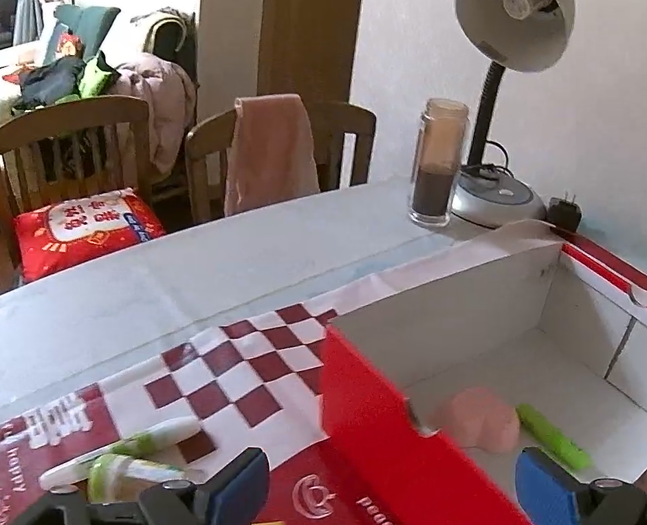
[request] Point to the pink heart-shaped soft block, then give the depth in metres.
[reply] (485, 419), 0.385 m
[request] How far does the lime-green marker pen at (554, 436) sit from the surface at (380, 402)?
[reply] 0.176 m
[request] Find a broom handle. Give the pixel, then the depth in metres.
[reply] Not visible
